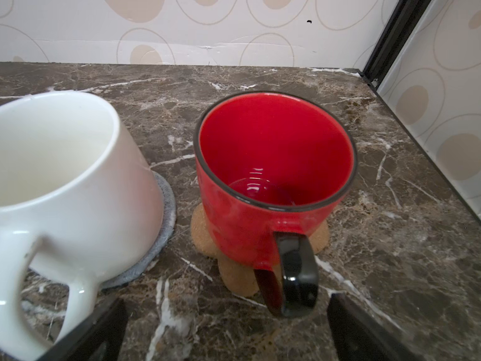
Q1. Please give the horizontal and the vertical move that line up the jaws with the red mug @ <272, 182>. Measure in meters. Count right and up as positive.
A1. 0.041, 0.007

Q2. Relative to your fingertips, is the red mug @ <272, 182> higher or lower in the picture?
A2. higher

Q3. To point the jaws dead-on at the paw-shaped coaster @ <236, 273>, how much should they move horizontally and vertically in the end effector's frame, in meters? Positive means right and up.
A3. 0.008, -0.037

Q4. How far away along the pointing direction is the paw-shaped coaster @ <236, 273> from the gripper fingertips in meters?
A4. 0.051

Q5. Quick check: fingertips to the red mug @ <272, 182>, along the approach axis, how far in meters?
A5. 0.105

